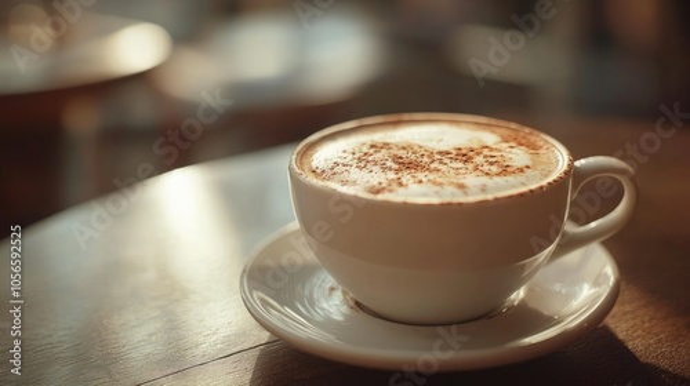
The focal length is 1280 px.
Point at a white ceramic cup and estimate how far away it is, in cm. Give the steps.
Location: (446, 235)
Endpoints: (311, 243), (628, 218)
Apparent size = sqrt((628 - 311)^2 + (243 - 218)^2) = 318 px
Physical size ≈ 11.8 cm
Depth = focal length * physical size / apparent size = 1280 * 11.8 / 318 = 47.5 cm
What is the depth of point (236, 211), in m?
0.628
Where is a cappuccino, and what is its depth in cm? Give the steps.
Location: (434, 160)
Endpoints: (298, 160), (566, 160)
Apparent size = 566 - 298 = 268 px
Physical size ≈ 10.7 cm
Depth = focal length * physical size / apparent size = 1280 * 10.7 / 268 = 51.1 cm
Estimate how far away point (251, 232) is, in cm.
60.4
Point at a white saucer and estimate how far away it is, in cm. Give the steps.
Location: (422, 348)
Endpoints: (249, 309), (602, 317)
Apparent size = sqrt((602 - 249)^2 + (317 - 309)^2) = 353 px
Physical size ≈ 13.5 cm
Depth = focal length * physical size / apparent size = 1280 * 13.5 / 353 = 49.0 cm
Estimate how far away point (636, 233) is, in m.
0.587
